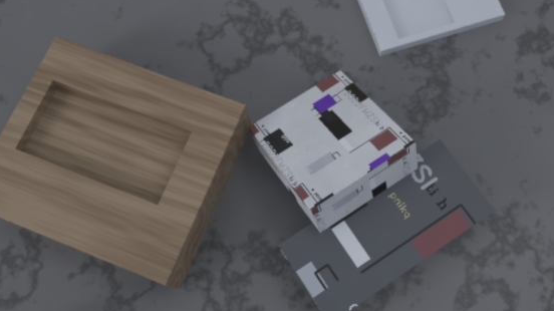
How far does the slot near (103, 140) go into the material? 0.4 inches.
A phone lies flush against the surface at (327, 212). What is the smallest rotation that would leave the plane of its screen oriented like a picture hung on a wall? 23°.
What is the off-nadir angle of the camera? 17°.
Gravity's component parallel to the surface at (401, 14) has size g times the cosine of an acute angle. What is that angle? 90°.
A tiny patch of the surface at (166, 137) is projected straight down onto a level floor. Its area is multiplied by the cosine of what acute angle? 0°.
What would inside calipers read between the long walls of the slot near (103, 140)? 2.1 inches.
